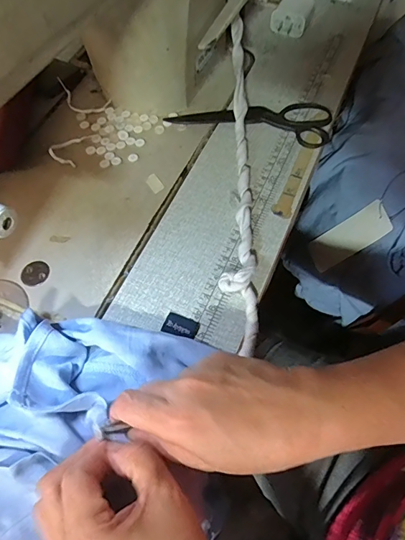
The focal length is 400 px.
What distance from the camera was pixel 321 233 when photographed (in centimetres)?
57.2

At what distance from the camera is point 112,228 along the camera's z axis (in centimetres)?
37.1

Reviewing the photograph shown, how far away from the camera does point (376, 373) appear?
0.847 feet

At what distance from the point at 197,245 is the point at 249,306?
7.9 centimetres

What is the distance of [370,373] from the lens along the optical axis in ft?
0.843

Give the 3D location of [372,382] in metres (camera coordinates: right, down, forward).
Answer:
(0.107, 0.071, 0.251)

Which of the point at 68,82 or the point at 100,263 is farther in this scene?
the point at 68,82

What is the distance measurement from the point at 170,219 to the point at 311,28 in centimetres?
33.6

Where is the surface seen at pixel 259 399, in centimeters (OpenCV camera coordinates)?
(3.3, 7.6, 23.3)

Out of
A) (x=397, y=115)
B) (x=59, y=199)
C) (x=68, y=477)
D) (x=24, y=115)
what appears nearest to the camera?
(x=68, y=477)

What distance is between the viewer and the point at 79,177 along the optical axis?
0.400 metres

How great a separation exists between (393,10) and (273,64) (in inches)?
10.04

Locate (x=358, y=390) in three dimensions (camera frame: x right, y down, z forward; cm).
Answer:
(9.6, 7.4, 24.5)

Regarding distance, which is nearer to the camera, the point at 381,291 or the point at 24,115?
the point at 24,115

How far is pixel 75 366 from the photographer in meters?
0.299

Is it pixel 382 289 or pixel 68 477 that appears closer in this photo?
pixel 68 477

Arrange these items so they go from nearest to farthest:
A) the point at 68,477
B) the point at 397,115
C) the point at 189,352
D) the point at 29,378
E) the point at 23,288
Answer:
the point at 68,477 < the point at 29,378 < the point at 189,352 < the point at 23,288 < the point at 397,115

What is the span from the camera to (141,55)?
1.240 feet

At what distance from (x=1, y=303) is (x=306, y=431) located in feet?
0.858

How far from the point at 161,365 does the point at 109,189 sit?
0.623 ft

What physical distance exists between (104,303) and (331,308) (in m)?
0.378

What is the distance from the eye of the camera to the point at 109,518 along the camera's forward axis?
0.677 feet

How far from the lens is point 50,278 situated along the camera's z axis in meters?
0.348
